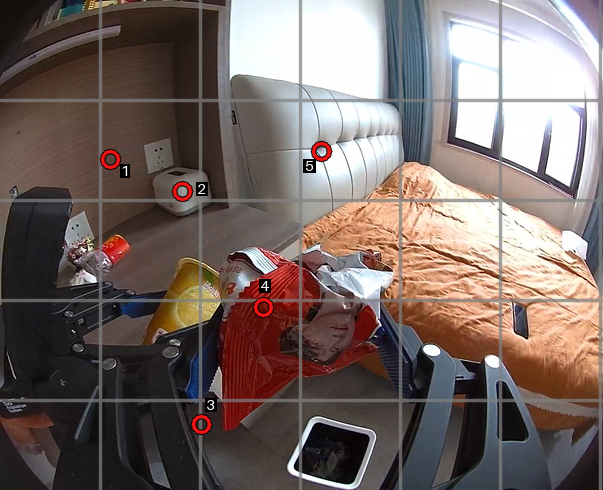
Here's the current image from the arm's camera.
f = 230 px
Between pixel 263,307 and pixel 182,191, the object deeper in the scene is pixel 182,191.
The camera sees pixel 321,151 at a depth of 0.859 m.
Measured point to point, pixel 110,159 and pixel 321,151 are 0.741 m apart.
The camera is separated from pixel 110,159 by 0.407 m.
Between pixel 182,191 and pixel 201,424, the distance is 0.914 m.
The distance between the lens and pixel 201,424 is 0.698 m.
